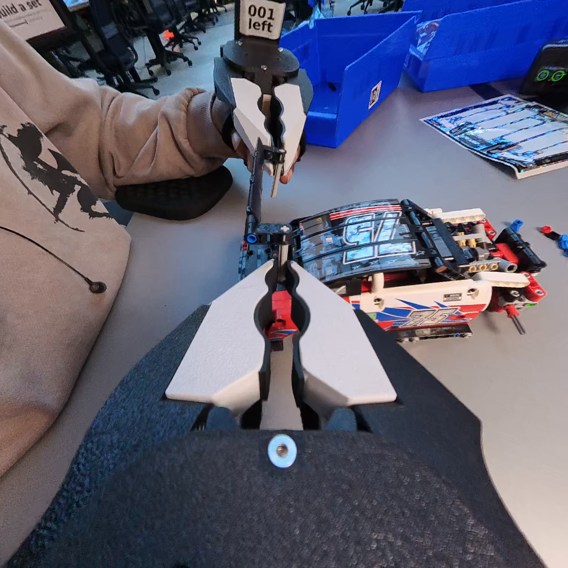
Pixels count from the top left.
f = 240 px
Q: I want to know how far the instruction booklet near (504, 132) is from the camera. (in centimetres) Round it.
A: approx. 34 centimetres
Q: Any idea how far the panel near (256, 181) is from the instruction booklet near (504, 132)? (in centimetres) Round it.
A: approx. 41 centimetres
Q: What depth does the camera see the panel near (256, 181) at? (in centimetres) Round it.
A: approx. 16 centimetres
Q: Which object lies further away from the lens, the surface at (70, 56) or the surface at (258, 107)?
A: the surface at (70, 56)
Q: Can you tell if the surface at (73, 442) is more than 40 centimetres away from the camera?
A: no
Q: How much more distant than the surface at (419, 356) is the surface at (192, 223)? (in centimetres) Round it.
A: approx. 14 centimetres
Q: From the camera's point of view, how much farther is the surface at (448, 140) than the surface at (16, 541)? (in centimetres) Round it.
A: approx. 20 centimetres
